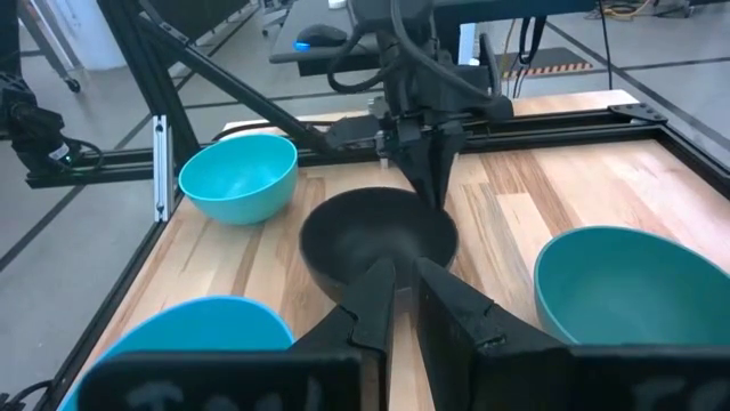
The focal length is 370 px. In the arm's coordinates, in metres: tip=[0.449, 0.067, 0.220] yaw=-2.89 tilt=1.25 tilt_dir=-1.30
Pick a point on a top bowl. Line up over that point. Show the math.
Top bowl: at (630, 290)
Spot straight below the gripper: below the image
Offset right in the image: about 0.223 m
Offset up in the image: about 0.144 m
Image right, in the arm's axes = (cos(yaw), sin(yaw)) = (cos(-2.89), sin(-2.89)) = (-0.969, -0.249)
Image up, in the arm's axes = (-sin(yaw), cos(yaw)) = (0.249, -0.969)
Move = offset right * image right + offset up * image up = 0.223 * (-0.969, -0.249) + 0.144 * (0.249, -0.969) = (-0.180, -0.195) m
Target = tip + move = (0.449, 0.067) + (-0.180, -0.195) = (0.269, -0.128) m
Length of the move = sqrt((-0.180)^2 + (-0.195)^2) = 0.265 m
Lined up before moving (within 0.02 m)? 0.265 >= 0.02, so no
